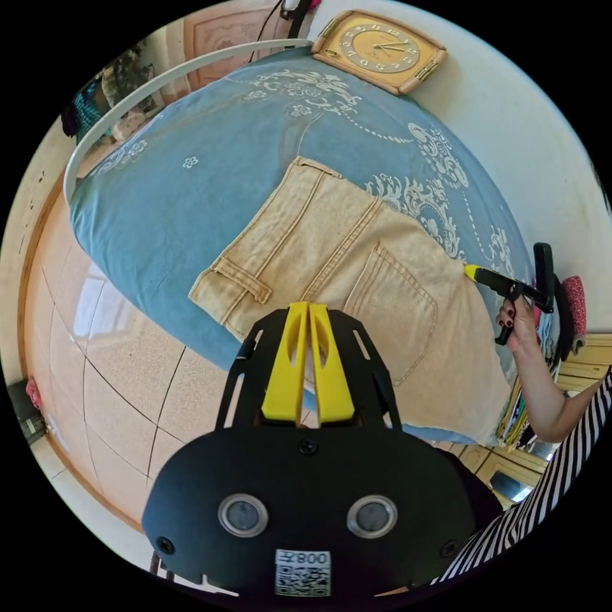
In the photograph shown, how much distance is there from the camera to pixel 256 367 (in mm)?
78

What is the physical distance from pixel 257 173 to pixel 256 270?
13.3 centimetres

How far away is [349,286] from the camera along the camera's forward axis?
0.607ft

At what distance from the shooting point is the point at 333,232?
0.179 m

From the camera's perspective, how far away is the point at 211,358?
186 millimetres

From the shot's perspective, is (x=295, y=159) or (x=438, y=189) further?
(x=438, y=189)

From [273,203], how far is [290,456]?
0.208 meters

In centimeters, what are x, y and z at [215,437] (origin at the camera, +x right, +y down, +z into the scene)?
(-3.2, 4.3, 4.7)

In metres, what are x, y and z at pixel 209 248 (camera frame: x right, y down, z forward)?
(-0.110, -0.069, 0.170)

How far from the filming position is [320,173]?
0.173 meters

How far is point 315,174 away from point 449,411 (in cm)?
42.2

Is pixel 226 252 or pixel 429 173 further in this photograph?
pixel 429 173

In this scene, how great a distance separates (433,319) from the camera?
212mm

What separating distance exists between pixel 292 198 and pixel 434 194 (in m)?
0.278

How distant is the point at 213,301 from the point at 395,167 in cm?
33.6

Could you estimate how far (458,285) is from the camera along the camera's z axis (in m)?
0.228

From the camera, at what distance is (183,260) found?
16.4 centimetres

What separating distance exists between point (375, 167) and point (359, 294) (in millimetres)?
211

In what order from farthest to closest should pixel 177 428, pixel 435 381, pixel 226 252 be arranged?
pixel 177 428 → pixel 435 381 → pixel 226 252

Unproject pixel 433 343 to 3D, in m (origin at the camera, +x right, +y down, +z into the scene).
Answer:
(0.175, 0.044, 0.217)

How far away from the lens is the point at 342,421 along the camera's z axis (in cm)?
6.1

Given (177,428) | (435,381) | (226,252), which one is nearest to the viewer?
(226,252)
